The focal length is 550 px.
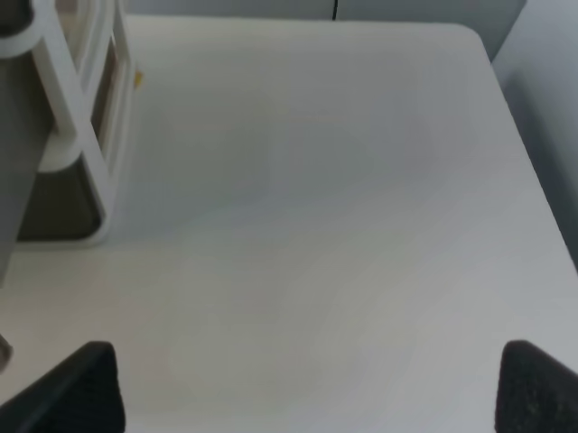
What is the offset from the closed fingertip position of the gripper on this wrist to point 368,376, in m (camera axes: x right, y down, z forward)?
(0.051, 0.079, 0.256)

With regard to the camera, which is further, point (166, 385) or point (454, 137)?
point (454, 137)

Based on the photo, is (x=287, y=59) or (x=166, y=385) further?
(x=287, y=59)

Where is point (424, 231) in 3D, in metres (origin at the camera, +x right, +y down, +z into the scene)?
(0.109, 0.011, 0.448)

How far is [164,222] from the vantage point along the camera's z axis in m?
0.431

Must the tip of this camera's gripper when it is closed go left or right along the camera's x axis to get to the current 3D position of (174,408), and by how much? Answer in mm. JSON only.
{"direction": "left", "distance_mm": 77}

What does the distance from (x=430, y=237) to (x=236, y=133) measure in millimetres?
188

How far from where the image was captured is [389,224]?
449mm

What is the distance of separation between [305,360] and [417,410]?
0.262 feet

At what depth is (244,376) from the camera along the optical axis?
372 millimetres

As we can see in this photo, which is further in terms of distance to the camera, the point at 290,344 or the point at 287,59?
the point at 287,59

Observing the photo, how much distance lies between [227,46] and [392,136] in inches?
7.19

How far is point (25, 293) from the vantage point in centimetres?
39.2

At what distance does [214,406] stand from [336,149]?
9.44 inches

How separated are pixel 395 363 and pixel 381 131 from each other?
21.6 centimetres

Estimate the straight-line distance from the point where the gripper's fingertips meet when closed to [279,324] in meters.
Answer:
0.278

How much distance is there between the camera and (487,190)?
0.476m

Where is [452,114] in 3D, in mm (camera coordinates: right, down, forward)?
(152, -97, 521)

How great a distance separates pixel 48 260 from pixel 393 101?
0.329 metres

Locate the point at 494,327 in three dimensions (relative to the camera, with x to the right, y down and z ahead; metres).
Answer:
(0.146, 0.079, 0.399)

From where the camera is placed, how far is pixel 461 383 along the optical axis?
37.1 centimetres

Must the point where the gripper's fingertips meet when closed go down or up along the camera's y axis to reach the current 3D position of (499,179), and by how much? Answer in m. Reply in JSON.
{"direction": "up", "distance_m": 0.063}

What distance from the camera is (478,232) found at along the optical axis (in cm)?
45.2

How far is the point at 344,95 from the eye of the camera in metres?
0.519

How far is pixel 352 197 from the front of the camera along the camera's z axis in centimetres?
46.0
